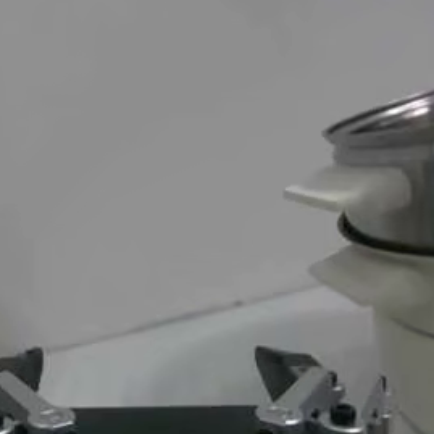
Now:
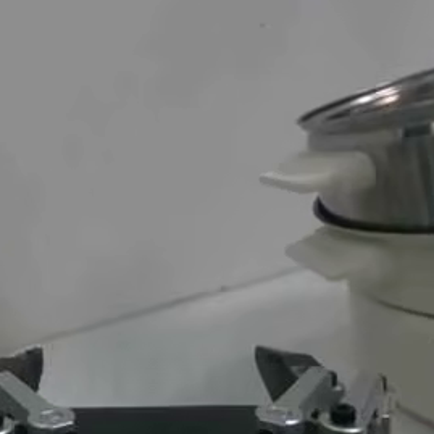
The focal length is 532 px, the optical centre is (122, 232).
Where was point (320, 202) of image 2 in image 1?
[345, 219]
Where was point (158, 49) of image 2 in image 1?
[174, 56]
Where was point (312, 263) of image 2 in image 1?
[338, 285]
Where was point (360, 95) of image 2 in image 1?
[389, 107]
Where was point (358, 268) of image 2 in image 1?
[390, 292]
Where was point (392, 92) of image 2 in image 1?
[423, 105]
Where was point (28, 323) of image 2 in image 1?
[34, 333]
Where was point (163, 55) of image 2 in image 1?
[179, 63]
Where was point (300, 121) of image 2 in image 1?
[326, 133]
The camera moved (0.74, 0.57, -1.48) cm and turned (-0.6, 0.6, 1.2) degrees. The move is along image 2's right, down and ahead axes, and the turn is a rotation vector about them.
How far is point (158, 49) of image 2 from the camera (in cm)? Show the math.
Match in image 1: (174, 56)
Lens distortion: small
Corrected for the turn = (174, 56) rotated by (0.6, -0.6, -1.2) degrees = (165, 49)
Parallax in x = 165 - 158 = 7 px, too small to triangulate
Depth by eye ≈ 66.7 cm
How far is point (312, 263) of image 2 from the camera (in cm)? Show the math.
Match in image 1: (338, 285)
Lens distortion: small
Corrected for the turn = (338, 285) rotated by (0.6, -0.6, -1.2) degrees = (332, 275)
Parallax in x = 332 - 312 = 20 px
Pixels from centre = 332 - 122 = 210 px
Depth = (focal length × move right - pixels from centre × move ahead) / parallax = (532 × 0.74 - 210 × (-1.48)) / 20 = (393.68 - (-310.8)) / 20 = 704.48 / 20 = 35.2 cm
